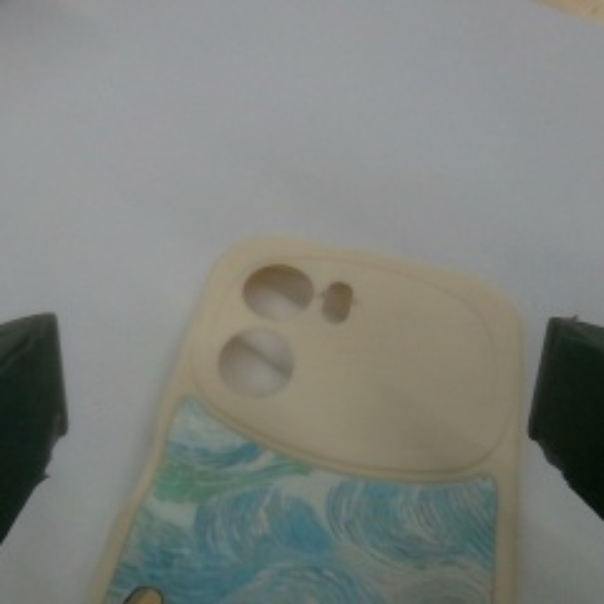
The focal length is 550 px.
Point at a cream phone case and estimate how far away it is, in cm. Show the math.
Position in the image: (325, 494)
Endpoints: (159, 420), (516, 430)
Apparent size = sqrt((516 - 159)**2 + (430 - 420)**2) = 357 px
Real size ~ 8.0 cm
Depth = focal length * real size / apparent size = 550 * 8.0 / 357 = 12.3 cm
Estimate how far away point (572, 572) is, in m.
0.117
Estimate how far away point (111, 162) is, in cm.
18.5
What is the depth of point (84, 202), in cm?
17.6
